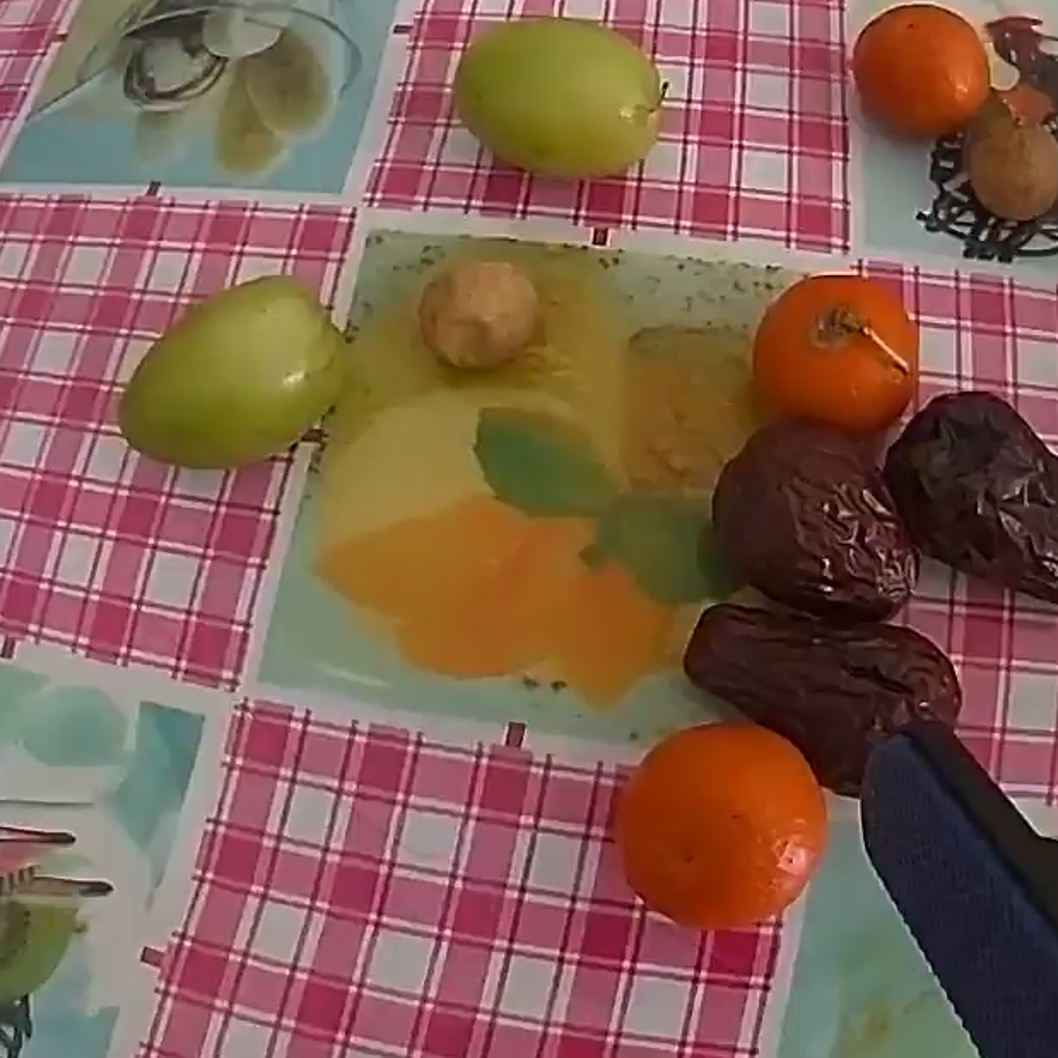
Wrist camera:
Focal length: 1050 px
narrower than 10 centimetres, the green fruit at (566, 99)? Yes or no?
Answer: yes
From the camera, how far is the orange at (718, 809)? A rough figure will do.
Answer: Approximately 0.17 metres.
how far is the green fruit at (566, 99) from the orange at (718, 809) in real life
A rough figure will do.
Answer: About 0.16 metres.
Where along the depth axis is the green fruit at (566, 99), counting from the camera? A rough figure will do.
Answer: The green fruit at (566, 99) sits about 0.23 metres away.
